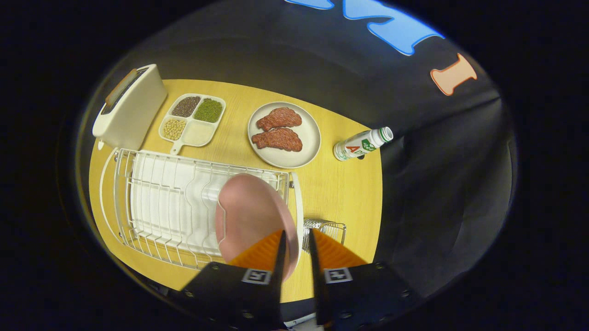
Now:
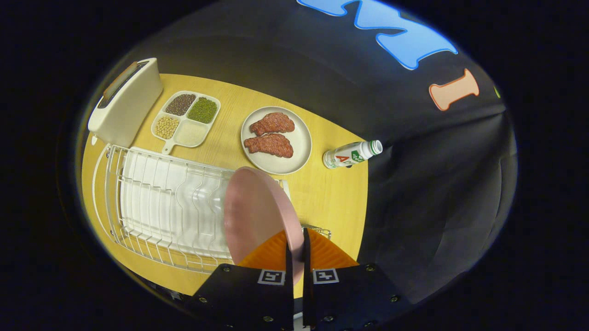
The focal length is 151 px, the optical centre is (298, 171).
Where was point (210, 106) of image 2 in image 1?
[215, 106]
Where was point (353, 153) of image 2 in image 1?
[364, 142]
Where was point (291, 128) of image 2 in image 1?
[299, 122]
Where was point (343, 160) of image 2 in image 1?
[354, 150]
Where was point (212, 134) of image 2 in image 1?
[220, 132]
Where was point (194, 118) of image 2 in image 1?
[201, 118]
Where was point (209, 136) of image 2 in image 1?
[216, 134]
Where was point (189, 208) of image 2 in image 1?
[199, 206]
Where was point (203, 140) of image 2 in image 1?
[211, 139]
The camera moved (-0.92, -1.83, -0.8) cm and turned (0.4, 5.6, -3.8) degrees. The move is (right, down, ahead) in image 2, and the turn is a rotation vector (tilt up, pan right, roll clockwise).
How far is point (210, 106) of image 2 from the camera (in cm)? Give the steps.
In image 1: (215, 106)
Lens distortion: too large to triangulate
Estimated depth ≈ 30.7 cm
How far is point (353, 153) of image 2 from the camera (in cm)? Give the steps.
In image 1: (364, 142)
Lens distortion: too large to triangulate
Estimated depth ≈ 37.4 cm
